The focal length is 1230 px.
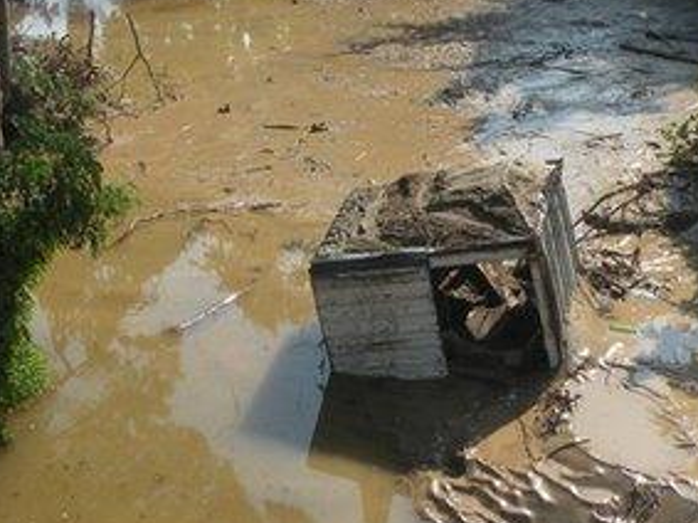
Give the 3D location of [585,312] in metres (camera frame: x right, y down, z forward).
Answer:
(1.78, 0.38, 9.18)

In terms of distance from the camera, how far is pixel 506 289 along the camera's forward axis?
9.01 m

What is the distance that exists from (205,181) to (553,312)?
476 centimetres

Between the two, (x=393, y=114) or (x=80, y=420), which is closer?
(x=80, y=420)

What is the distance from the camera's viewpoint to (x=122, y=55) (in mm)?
15902

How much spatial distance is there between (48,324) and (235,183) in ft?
8.93

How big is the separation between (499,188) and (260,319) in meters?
2.29

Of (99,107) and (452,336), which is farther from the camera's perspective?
(99,107)

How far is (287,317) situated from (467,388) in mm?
1859

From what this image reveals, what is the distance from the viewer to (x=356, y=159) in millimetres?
12277

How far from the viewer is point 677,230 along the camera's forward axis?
34.1 ft

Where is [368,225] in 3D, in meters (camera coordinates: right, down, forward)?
(0.14, -0.24, 8.37)

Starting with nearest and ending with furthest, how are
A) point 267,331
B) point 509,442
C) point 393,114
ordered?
1. point 509,442
2. point 267,331
3. point 393,114

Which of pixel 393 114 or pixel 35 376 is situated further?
pixel 393 114

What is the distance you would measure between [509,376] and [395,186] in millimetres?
1665

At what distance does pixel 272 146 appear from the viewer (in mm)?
12632

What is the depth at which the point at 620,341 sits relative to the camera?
29.0 ft

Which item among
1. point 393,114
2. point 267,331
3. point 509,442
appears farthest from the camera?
point 393,114

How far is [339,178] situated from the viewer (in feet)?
38.8

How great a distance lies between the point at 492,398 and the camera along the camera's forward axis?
27.1ft

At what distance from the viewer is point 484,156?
40.0ft

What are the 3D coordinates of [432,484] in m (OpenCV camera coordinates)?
(0.52, 1.38, 7.59)

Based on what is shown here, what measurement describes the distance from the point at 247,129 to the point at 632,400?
6234 millimetres
